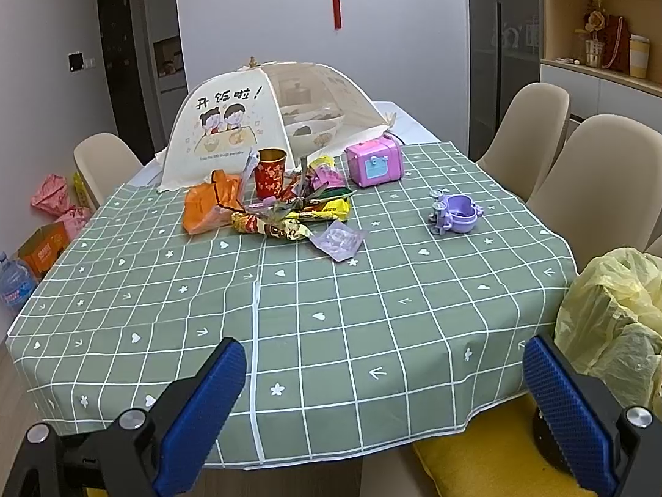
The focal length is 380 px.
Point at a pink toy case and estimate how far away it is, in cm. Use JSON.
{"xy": [374, 162], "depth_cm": 68.8}
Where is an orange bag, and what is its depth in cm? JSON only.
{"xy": [208, 207], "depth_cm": 60.2}
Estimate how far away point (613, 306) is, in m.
0.328
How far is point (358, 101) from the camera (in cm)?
101.5
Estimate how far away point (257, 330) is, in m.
0.397
